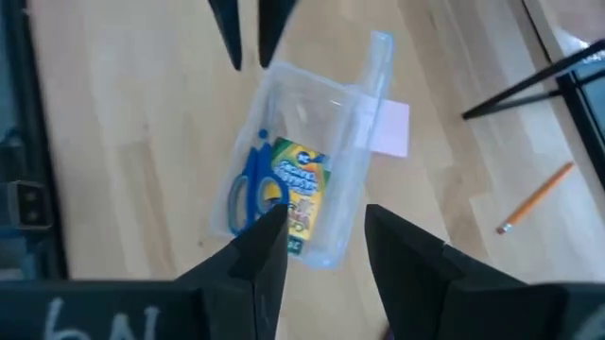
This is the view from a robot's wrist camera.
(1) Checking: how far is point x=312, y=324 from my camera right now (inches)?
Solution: Approx. 13.4 in
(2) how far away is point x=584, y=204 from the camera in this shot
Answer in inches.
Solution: Approx. 18.2 in
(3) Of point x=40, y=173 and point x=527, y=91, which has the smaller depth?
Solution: Point x=40, y=173
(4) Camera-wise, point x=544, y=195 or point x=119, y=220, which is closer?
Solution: Point x=119, y=220
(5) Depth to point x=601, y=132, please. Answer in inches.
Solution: Approx. 18.8 in
